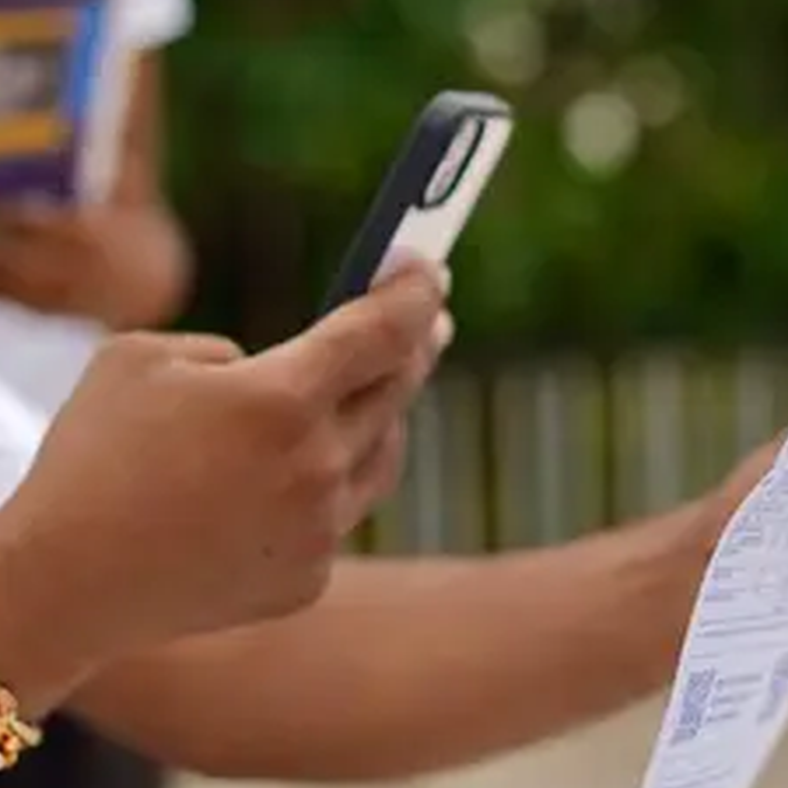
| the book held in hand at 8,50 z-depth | 2.32 m |
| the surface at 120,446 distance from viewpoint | 1.40 m |
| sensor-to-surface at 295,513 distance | 1.42 m |
